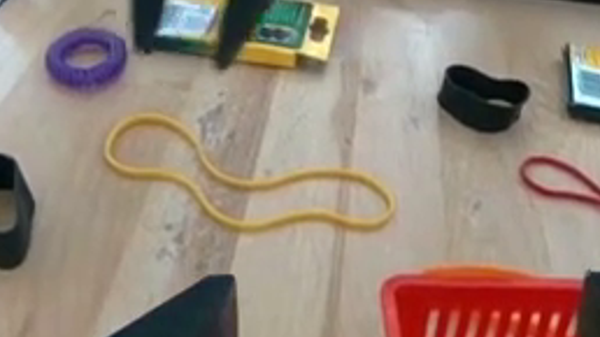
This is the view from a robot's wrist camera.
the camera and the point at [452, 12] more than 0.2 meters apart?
Yes
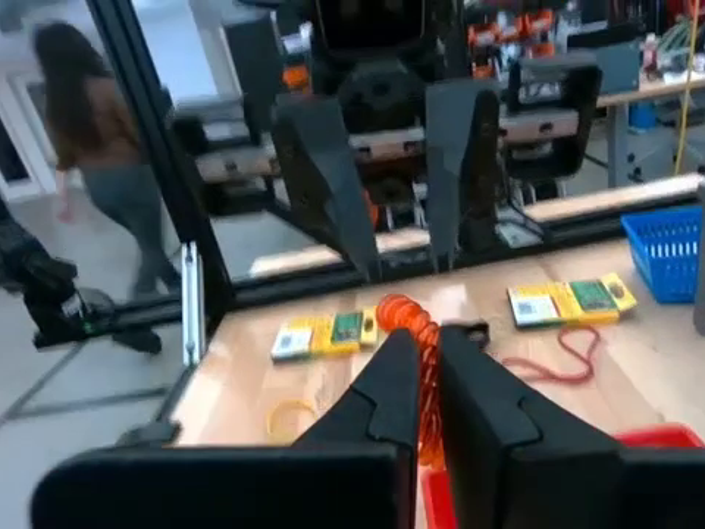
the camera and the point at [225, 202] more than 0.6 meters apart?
No
